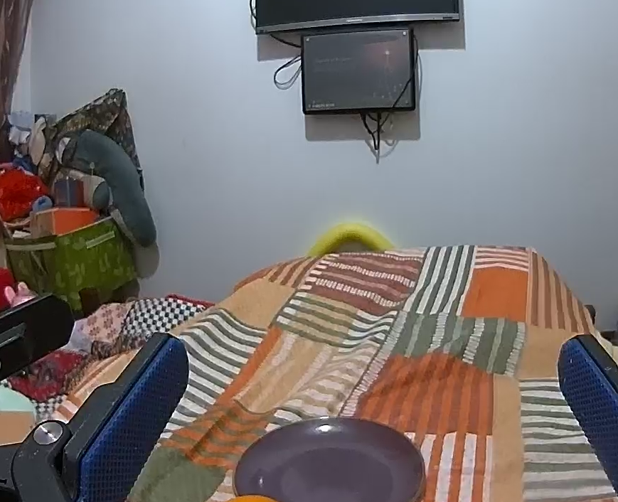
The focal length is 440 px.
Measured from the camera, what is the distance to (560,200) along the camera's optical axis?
1.382 metres

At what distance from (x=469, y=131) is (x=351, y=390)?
3.747ft

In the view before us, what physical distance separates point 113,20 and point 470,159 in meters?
1.628

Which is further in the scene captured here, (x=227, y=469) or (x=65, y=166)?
(x=65, y=166)

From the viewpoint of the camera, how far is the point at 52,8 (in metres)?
1.697

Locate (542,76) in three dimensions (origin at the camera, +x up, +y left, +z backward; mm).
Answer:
(600, -795, -1274)

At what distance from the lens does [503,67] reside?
1.306 m

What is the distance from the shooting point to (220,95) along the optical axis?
5.259 feet

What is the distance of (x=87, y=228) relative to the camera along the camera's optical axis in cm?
158.1

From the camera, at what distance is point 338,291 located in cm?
79.7

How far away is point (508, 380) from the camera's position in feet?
1.744

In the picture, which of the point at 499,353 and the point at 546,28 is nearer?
the point at 499,353

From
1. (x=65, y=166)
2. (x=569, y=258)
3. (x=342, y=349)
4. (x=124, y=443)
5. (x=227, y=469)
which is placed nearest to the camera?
(x=124, y=443)

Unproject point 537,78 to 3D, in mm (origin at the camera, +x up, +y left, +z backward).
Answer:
(592, -775, -1282)

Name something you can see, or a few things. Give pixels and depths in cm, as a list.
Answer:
- empty plate [330,472]: 42.3 cm
- bed [456,316]: 70.3 cm

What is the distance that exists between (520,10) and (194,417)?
5.001 ft

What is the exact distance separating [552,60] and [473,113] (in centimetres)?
35.1

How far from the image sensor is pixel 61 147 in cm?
161.1
